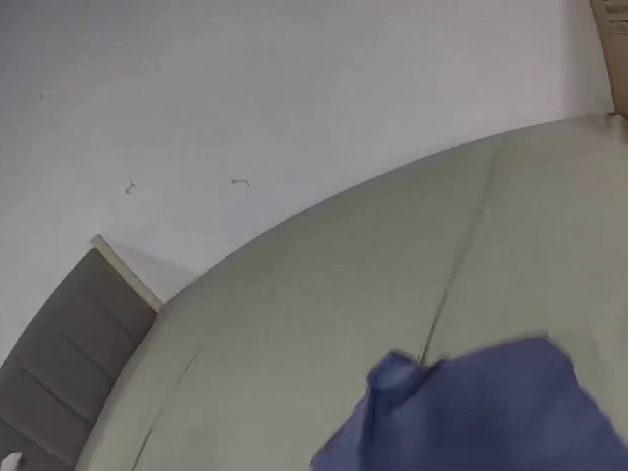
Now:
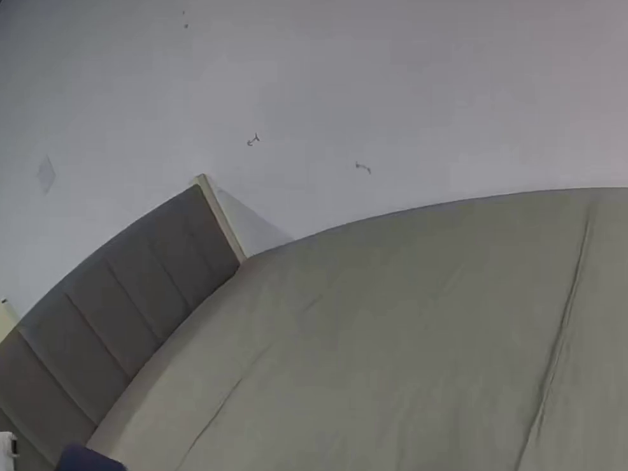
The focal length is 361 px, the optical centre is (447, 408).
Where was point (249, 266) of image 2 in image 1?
[165, 312]
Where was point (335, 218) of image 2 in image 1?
[232, 242]
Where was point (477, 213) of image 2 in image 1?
[363, 200]
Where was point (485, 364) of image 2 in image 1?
[315, 452]
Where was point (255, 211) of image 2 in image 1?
[157, 256]
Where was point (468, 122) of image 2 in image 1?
[336, 96]
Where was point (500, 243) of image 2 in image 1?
[374, 238]
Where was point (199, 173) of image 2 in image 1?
[93, 234]
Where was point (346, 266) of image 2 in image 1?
[226, 307]
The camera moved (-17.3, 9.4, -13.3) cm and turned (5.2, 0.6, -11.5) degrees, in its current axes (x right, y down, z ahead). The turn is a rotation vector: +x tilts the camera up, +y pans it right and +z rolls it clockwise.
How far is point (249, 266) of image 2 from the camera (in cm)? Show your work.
In image 1: (165, 312)
Lens distortion: too large to triangulate
Estimated depth ≈ 106.4 cm
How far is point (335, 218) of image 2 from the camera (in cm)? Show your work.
In image 1: (232, 242)
Lens distortion: too large to triangulate
Estimated depth ≈ 104.6 cm
